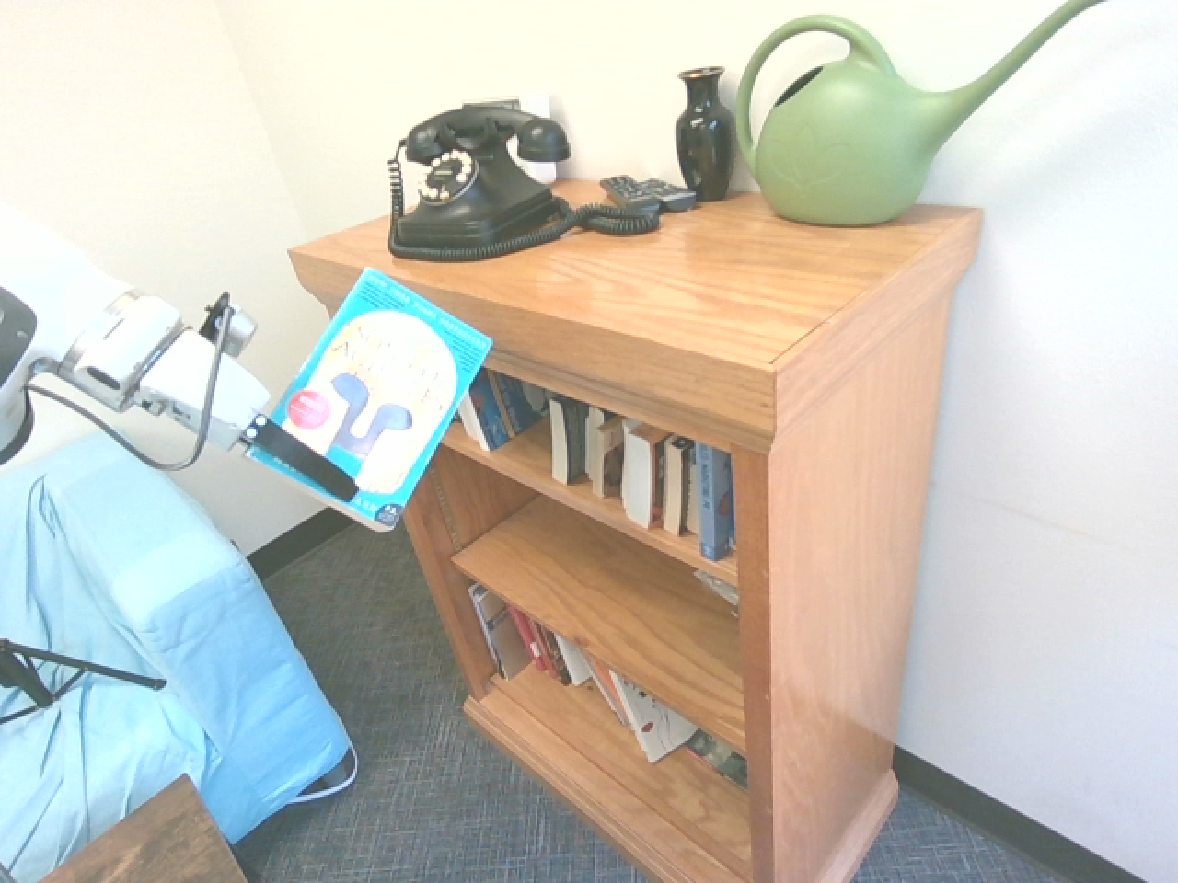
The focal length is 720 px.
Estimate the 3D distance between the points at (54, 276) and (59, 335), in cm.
4.1
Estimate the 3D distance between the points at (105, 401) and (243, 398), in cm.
12.4
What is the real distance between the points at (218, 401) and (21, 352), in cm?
13.0
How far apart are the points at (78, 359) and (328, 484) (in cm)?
19.6
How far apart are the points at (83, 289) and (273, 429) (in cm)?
15.9
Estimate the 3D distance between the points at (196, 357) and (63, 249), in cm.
13.5
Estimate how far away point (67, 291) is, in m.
0.510
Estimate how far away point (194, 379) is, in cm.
49.4
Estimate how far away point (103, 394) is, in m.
0.527
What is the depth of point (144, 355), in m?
0.490
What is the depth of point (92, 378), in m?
0.513
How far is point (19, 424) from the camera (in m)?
0.549
